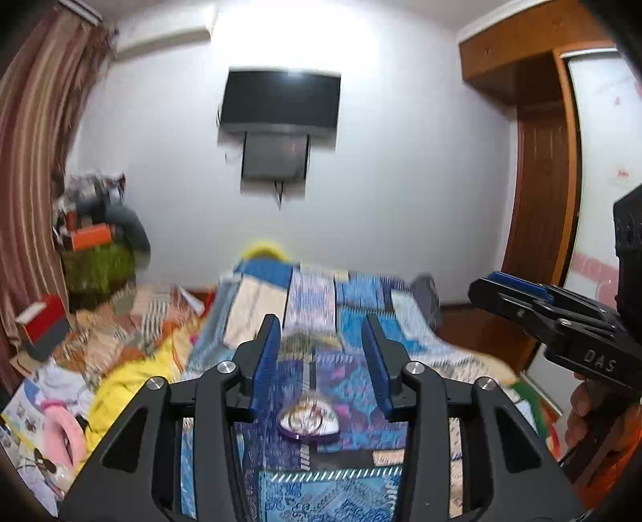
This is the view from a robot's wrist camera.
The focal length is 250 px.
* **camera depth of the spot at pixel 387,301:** 0.92 metres
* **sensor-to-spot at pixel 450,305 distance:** 2.02 metres
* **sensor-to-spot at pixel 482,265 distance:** 1.95 metres
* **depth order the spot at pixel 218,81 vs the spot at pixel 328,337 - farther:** The spot at pixel 218,81
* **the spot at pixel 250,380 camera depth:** 0.07 metres
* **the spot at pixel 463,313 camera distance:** 1.98 metres
